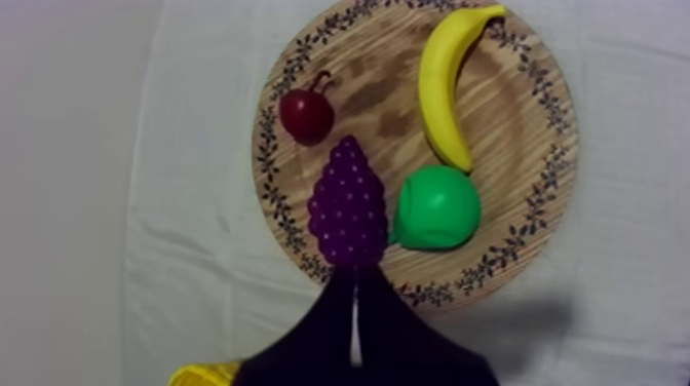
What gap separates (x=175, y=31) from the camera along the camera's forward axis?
515 millimetres

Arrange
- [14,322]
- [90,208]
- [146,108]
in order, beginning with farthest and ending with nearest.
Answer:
[146,108], [90,208], [14,322]

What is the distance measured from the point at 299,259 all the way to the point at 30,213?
0.364m

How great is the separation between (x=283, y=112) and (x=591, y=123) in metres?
0.291

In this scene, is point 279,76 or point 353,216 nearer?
point 353,216

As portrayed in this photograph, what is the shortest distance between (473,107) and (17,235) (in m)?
0.557

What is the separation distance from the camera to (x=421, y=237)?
1.020 ft

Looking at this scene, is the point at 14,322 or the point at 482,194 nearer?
the point at 482,194

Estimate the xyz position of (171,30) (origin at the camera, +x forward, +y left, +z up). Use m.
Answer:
(0.518, 0.259, 0.249)

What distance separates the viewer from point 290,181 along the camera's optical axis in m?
0.416

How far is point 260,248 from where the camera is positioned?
437 millimetres

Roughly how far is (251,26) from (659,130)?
18.57 inches

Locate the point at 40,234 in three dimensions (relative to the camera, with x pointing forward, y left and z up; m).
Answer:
(0.411, 0.404, -0.051)

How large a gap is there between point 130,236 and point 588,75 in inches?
24.26

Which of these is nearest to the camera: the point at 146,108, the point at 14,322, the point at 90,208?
the point at 14,322

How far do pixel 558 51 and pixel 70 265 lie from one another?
64.7 cm

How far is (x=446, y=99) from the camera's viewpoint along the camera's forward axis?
1.063 feet

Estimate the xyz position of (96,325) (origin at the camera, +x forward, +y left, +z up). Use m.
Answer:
(0.498, 0.381, -0.199)

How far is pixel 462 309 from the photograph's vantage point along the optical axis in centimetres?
34.8

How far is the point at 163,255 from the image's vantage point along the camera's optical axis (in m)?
0.501

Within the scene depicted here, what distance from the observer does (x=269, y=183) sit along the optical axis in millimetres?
422

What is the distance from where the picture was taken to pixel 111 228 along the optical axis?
0.519m

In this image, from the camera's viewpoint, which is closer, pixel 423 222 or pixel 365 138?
pixel 423 222
